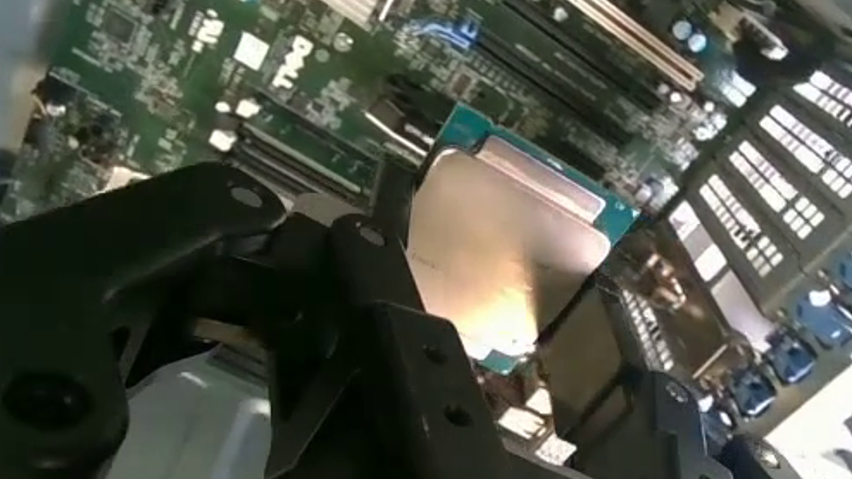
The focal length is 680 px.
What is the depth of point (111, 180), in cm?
30.4
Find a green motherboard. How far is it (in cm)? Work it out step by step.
Position in the image: (207, 35)
Endpoints: (61, 39), (709, 21)
Size in pixels = √((709 − 61)² + (39 − 21)²) = 648 px
Physical size ≈ 29.1 cm
Depth = focal length × physical size ÷ size in pixels = 680 × 29.1 ÷ 648 = 30.5 cm
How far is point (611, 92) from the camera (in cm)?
31.9
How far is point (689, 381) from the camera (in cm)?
27.2
